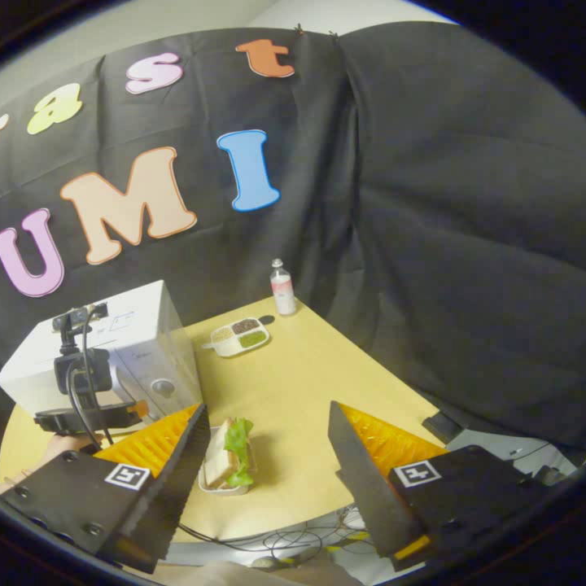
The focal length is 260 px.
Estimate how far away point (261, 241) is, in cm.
84.9
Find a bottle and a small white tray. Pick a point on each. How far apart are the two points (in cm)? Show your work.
Bottle: pixel (281, 277), depth: about 74.6 cm
Small white tray: pixel (226, 347), depth: about 70.3 cm
Offset in the image plane: about 26.6 cm
Depth offset = 74.6 - 70.3 = 4.3 cm
Straight-line distance = sqrt(offset in the image plane^2 + depth offset^2) = sqrt(26.6^2 + 4.3^2) = 26.9 cm
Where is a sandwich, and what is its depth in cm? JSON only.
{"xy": [226, 469], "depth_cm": 24.9}
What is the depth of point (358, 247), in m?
0.987
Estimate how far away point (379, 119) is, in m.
0.639
